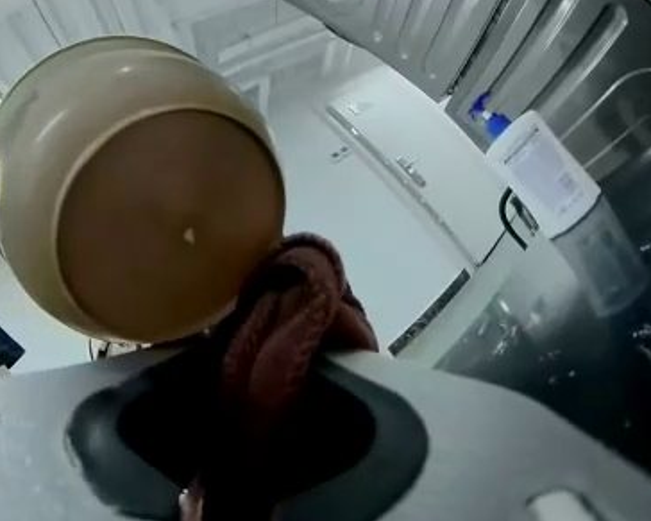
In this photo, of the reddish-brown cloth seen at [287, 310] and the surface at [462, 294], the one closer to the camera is the reddish-brown cloth seen at [287, 310].
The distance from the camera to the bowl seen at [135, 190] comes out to 0.05 m.
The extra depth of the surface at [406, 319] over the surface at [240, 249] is 2.02 m.
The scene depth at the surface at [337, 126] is 2.39 m.
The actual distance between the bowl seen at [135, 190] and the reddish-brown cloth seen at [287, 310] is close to 0.06 m.
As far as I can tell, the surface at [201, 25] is 1.28 m from the camera.
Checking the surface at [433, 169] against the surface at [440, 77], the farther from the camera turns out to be the surface at [433, 169].
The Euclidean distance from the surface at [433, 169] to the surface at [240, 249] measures 2.69 m.
